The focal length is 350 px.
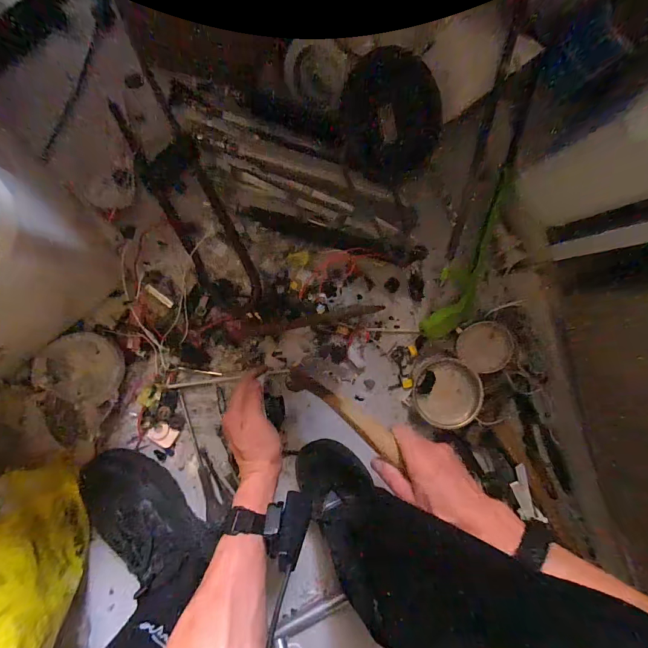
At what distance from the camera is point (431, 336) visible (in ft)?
1.87

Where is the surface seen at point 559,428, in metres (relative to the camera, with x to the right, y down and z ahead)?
(0.387, 0.172, 0.570)

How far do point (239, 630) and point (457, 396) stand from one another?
41.9 centimetres

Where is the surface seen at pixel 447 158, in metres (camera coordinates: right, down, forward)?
(0.181, -0.242, 0.507)

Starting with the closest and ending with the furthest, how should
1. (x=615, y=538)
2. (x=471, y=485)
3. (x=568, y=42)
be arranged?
1. (x=471, y=485)
2. (x=568, y=42)
3. (x=615, y=538)

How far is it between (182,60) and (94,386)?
17.68 inches

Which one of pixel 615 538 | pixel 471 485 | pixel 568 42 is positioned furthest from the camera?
pixel 615 538

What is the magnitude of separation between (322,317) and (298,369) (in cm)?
8.9

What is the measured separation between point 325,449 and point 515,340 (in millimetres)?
355

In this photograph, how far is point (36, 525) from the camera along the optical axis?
0.41m

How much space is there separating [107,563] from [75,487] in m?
0.14

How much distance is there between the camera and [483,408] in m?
0.57

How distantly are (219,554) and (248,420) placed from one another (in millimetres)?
135

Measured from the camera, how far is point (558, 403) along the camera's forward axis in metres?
0.57

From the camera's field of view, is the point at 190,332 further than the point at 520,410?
No

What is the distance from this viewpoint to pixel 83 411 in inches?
18.25

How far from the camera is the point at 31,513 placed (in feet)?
1.33

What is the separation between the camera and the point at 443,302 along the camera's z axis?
56.5 centimetres

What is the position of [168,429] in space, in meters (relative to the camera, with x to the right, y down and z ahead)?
(-0.227, 0.154, 0.504)

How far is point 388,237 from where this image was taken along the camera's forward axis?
543mm

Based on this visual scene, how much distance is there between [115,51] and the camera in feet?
1.68

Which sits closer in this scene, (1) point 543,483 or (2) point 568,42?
(2) point 568,42

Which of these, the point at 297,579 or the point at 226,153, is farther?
the point at 297,579
